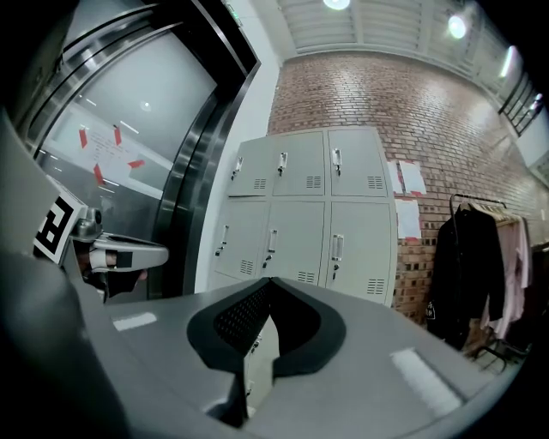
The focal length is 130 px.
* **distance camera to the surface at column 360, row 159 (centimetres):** 55.3
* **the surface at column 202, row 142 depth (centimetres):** 76.8
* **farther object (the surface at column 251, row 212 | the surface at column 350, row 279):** surface at column 251, row 212
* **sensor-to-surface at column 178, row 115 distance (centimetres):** 63.3
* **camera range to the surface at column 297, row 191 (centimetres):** 63.2
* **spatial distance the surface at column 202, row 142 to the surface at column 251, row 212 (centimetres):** 62.4
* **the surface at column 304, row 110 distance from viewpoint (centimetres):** 134.2
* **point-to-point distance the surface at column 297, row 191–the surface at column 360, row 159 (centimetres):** 37.1
